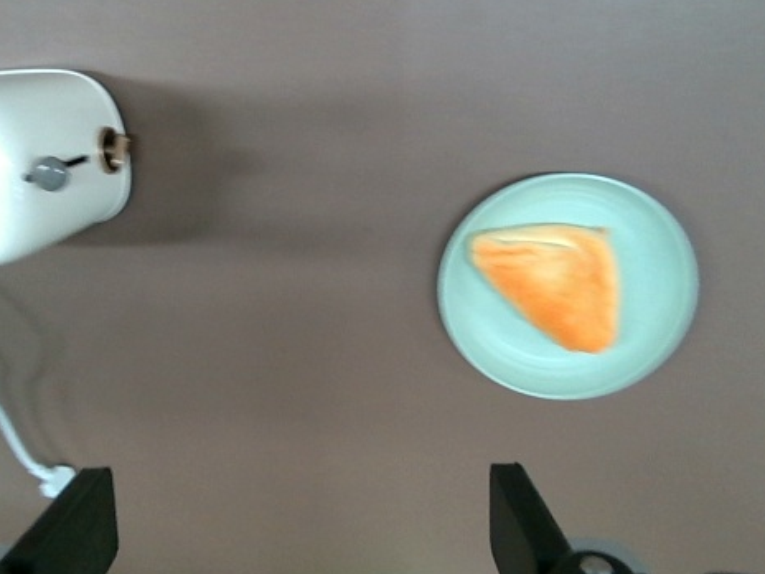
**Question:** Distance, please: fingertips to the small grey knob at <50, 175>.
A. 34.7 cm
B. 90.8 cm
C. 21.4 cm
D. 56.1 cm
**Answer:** A.

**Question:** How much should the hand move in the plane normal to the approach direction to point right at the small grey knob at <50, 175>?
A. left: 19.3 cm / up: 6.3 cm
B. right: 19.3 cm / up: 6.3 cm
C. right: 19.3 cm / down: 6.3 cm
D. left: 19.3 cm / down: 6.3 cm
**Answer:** A.

